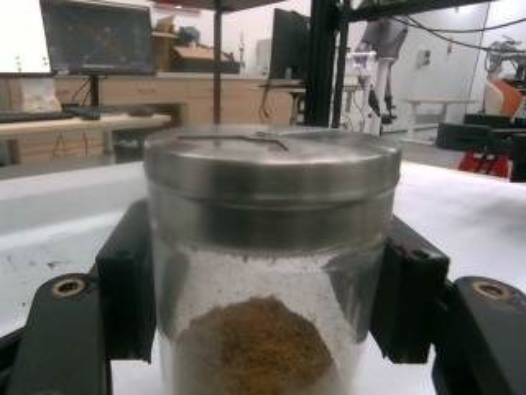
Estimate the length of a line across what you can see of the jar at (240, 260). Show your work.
Real size: about 4.7 cm
Edge pixels: (153, 260), (382, 260)
Size in pixels = 382 - 153 = 229 px
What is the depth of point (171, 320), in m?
0.075
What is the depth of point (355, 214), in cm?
6.2
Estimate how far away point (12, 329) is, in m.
0.169
